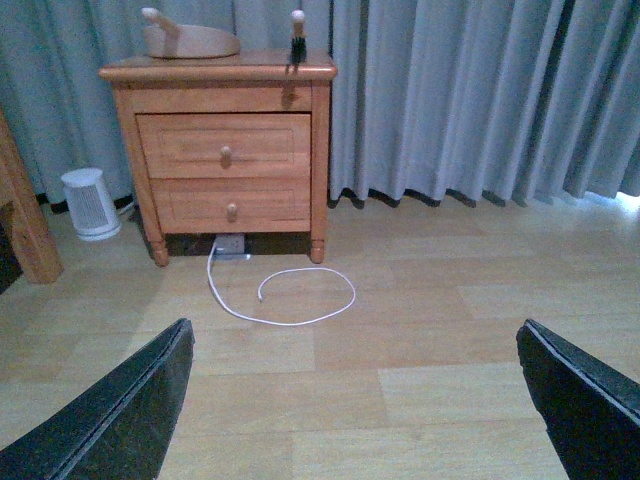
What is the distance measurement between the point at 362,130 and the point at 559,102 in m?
0.589

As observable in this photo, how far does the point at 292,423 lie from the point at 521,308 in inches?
24.07

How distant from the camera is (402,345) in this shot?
2.752 ft

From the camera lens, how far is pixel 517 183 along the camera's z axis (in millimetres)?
1322

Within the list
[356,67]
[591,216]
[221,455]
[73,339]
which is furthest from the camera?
[591,216]

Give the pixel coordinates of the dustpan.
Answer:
[191, 38]

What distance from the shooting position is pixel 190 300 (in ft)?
3.164

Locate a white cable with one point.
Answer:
(288, 324)

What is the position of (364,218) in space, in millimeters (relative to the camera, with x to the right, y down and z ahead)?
(147, -88, 1318)

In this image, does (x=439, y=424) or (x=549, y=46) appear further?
(x=549, y=46)

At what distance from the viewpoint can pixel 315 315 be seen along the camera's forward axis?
0.918 metres

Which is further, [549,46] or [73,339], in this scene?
[549,46]

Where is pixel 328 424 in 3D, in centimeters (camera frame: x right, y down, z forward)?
(1.5, 30.5, 67.3)

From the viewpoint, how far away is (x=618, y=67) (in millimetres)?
1089

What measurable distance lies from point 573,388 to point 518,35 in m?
1.243

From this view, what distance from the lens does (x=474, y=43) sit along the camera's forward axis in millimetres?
1070

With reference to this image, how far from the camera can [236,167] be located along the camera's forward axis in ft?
3.087

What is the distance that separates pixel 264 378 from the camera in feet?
2.497

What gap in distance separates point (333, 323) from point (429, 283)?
0.952ft
